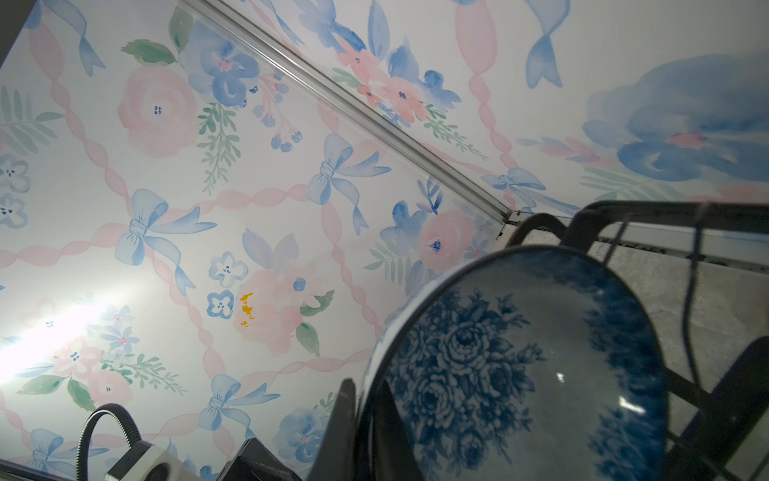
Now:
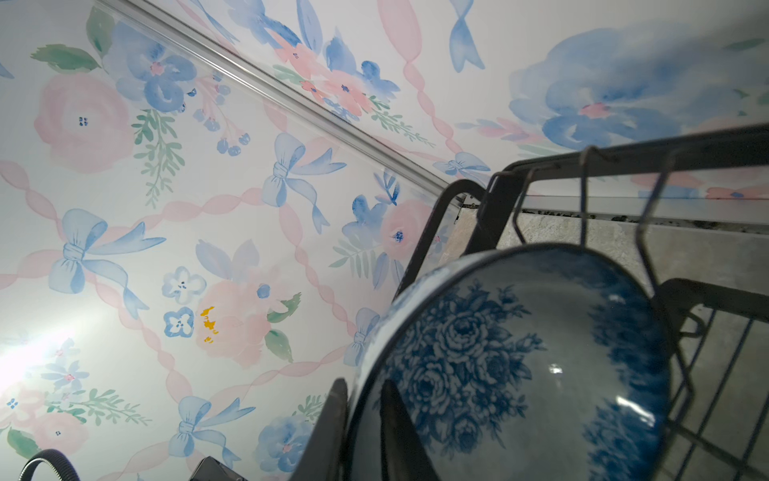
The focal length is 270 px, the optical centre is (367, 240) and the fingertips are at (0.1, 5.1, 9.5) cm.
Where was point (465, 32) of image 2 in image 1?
[547, 49]
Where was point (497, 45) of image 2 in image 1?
[583, 64]
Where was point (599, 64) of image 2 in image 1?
[703, 92]
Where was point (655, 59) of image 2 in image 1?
out of view
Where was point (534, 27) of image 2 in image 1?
[634, 47]
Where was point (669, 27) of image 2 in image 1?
out of view
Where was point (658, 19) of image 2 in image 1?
out of view
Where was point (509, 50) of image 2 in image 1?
[596, 71]
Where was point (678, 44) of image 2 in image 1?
out of view
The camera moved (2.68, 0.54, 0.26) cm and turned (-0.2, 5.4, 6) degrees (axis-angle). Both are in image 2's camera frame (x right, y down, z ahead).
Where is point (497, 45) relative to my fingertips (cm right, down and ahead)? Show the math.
Same point in image 1: (583, 64)
Lens distortion: small
With the camera's turn undone = (583, 64) rotated by (0.2, -5.4, -6) degrees = (527, 55)
Disparity in x = 527 - 497 = 30 px
Pixels from centre = 527 - 367 = 160 px
Depth = (focal length × move right - pixels from centre × move ahead) / disparity = (270 × 2.68 - 160 × 0.26) / 30 = (723.6 - 41.6) / 30 = 682 / 30 = 22.7 cm
Right of the camera ≈ 11.0 cm
Down from the camera ≈ -15.3 cm
From the fingertips = (right, down, depth) - fingertips = (11.0, -15.3, 22.7) - (0.1, 5.1, 9.5) = (10.9, -20.4, 13.2) cm
If I closed now, would that point be between the fingertips? no
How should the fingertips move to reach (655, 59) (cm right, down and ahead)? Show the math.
Same point in image 1: out of view, so can't triangulate
Depth ≈ 17.9 cm
Right of the camera ≈ 19.2 cm
Down from the camera ≈ -11.2 cm
From the fingertips = (right, down, depth) - fingertips = (19.2, -11.2, 17.9) - (0.1, 5.1, 9.5) = (19.1, -16.3, 8.4) cm
If I closed now, would that point be between the fingertips? no
